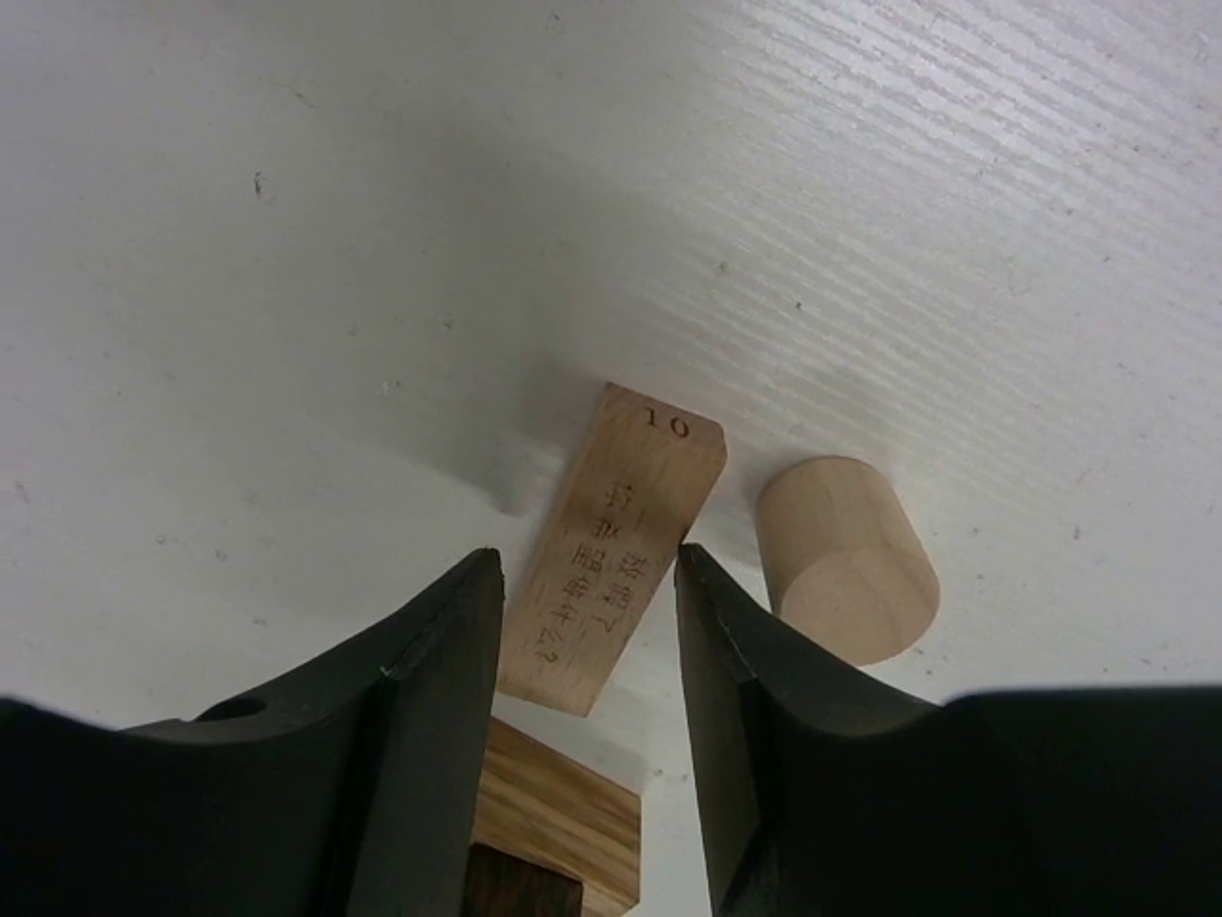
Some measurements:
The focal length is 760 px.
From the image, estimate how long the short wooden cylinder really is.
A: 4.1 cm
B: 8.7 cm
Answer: A: 4.1 cm
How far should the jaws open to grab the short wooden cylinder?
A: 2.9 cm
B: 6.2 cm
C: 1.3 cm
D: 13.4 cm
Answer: A: 2.9 cm
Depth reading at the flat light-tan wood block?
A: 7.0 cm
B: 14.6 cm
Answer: B: 14.6 cm
